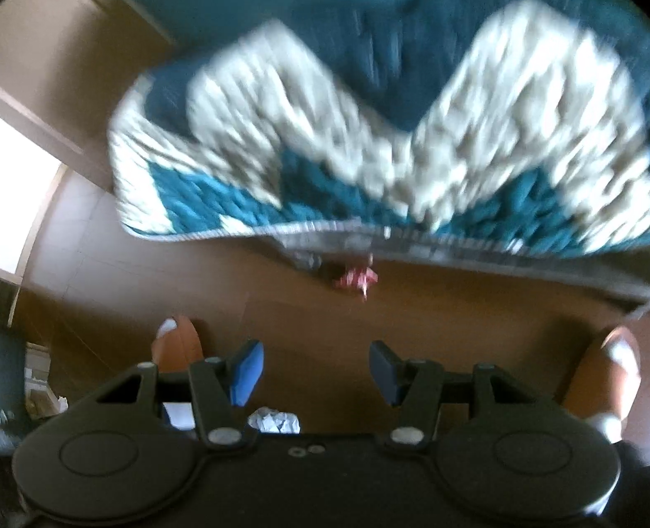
Seen from the camera, pixel (212, 391) lies at a depth of 2.9 in.
From the viewpoint of this photo, pixel (360, 19) is 4.0 in away.
The camera sees pixel (439, 152) at a depth of 5.1 in.
Checking pixel (397, 268) against pixel (127, 309), the farther from the camera turns out to be pixel (127, 309).
